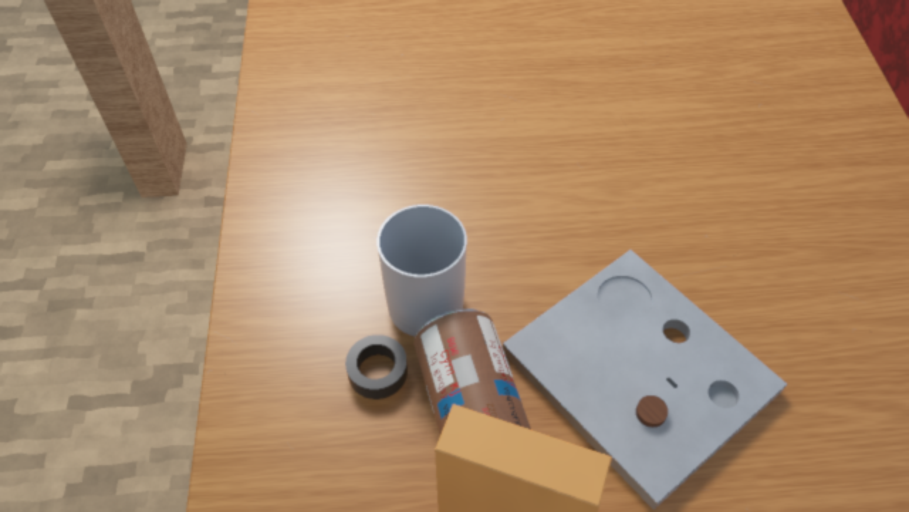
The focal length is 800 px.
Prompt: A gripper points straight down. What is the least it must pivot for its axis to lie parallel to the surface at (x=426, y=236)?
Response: 1 degree

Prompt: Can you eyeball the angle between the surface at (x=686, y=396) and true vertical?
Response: 90 degrees

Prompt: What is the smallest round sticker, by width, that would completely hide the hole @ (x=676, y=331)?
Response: 2cm

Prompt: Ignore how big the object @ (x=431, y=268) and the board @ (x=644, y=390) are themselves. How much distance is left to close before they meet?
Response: 5cm

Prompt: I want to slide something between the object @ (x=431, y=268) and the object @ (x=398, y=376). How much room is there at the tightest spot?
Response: 2cm

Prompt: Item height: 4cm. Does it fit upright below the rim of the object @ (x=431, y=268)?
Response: Yes

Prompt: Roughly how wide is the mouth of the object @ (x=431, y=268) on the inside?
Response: 7cm

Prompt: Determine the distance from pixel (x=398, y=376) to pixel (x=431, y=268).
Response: 11cm

